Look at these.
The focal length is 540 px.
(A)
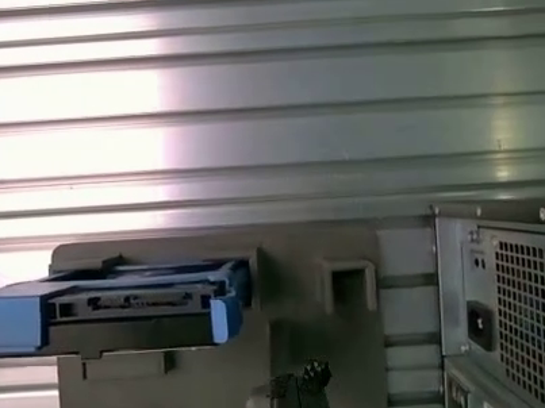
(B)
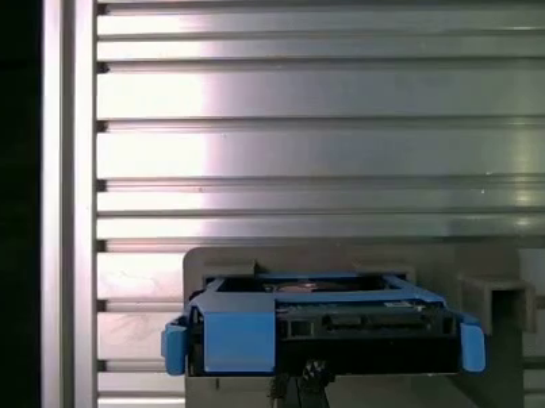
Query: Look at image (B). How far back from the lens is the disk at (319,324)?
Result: 19.9 cm
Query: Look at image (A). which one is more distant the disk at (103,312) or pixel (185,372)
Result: Pixel (185,372)
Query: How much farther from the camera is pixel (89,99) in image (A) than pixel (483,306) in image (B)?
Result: 5.5 cm
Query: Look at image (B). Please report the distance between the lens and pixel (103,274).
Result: 35.2 cm
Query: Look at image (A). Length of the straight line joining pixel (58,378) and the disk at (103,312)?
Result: 17.9 cm
